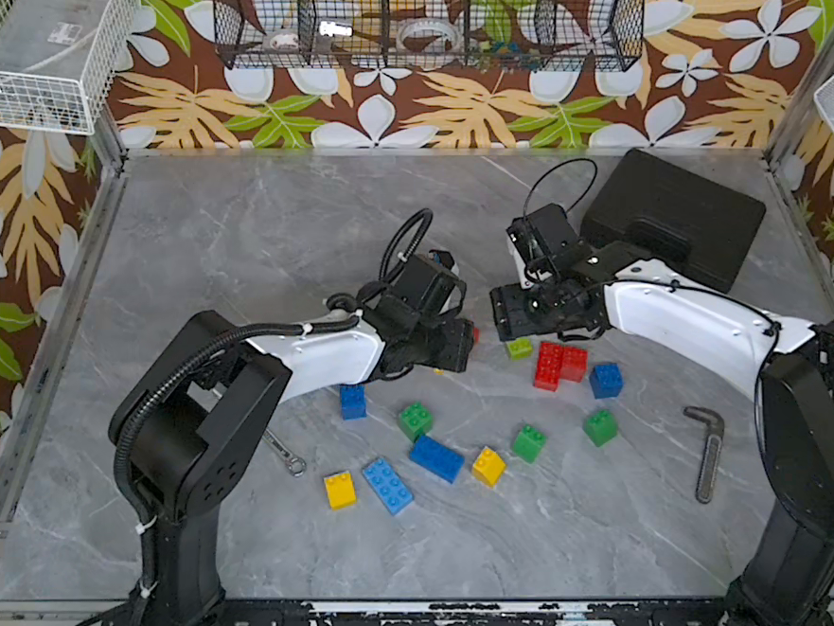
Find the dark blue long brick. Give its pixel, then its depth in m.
(447, 462), 0.876 m
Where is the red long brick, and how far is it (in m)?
(556, 365), 0.949 m
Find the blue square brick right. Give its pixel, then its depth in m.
(608, 379), 0.929 m
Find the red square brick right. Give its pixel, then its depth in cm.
(573, 362), 93.9 cm
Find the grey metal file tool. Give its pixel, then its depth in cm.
(703, 491), 86.3 cm
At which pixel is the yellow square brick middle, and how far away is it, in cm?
(489, 469), 86.7 cm
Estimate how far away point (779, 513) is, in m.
0.568
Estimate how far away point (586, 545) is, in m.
0.827
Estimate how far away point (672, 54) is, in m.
1.112
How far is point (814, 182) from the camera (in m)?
1.177
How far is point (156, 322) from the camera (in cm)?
101.8
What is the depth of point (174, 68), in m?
1.132
